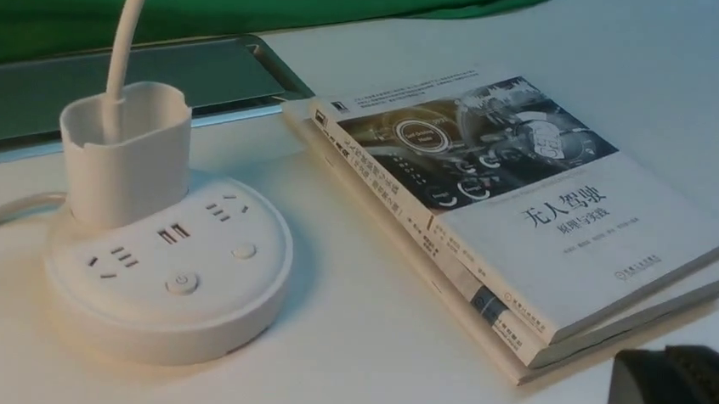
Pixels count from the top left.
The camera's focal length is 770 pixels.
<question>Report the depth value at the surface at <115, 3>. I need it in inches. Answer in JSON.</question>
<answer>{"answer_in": 23}</answer>
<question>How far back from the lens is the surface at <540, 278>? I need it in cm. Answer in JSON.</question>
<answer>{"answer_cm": 42}</answer>
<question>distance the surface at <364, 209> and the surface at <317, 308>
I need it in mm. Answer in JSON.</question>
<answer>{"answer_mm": 97}</answer>
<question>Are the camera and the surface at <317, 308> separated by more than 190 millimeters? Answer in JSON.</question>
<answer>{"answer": true}</answer>
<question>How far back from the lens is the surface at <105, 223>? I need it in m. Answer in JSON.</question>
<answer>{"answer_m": 0.42}</answer>
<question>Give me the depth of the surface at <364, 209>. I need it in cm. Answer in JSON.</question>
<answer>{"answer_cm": 52}</answer>
